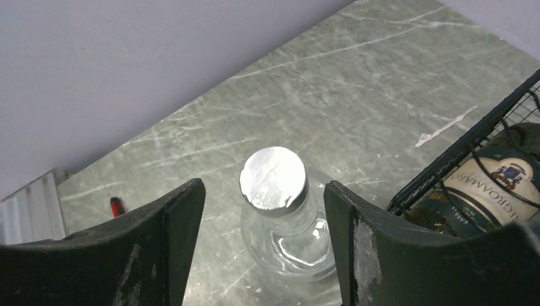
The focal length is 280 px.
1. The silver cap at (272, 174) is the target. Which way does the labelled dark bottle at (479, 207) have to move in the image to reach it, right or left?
left
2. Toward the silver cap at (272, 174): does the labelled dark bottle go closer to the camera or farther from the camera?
closer
